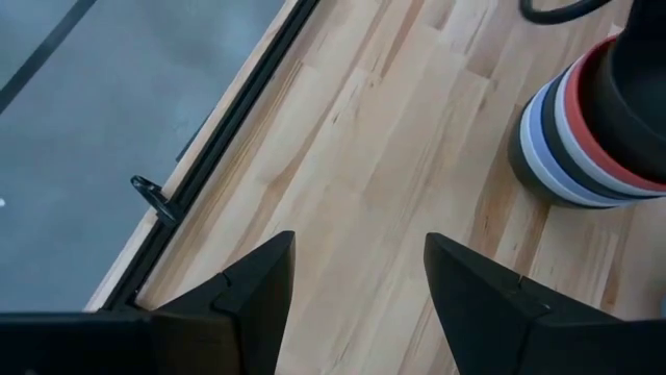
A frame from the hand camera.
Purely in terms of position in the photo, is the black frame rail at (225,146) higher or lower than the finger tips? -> higher
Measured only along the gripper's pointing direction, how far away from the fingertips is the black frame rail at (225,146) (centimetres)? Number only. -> 33.8
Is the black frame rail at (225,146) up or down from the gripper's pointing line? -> down
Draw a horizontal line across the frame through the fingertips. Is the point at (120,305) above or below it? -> below
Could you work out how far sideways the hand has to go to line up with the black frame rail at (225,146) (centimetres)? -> 15.6 to the left
